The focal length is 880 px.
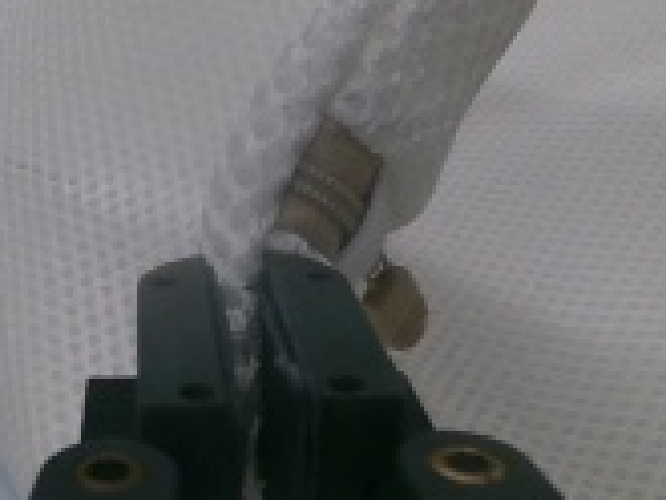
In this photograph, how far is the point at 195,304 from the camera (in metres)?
0.099

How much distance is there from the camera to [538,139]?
0.891ft

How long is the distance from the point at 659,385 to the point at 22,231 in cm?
14.7

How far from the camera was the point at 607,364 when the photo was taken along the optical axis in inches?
8.37

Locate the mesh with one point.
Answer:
(111, 98)

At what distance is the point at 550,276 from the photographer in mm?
233

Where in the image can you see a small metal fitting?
(337, 199)

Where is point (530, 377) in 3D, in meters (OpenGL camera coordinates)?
(0.043, -0.029, -0.211)

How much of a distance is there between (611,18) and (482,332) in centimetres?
13.9

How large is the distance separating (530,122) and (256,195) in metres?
0.166

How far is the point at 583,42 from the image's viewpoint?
301 millimetres

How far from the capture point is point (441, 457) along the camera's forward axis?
0.247 ft

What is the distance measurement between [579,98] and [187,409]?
23.0cm

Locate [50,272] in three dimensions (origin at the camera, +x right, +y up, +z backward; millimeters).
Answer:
(-64, -5, -192)

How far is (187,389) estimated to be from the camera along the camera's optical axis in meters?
0.081

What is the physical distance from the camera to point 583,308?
225 millimetres
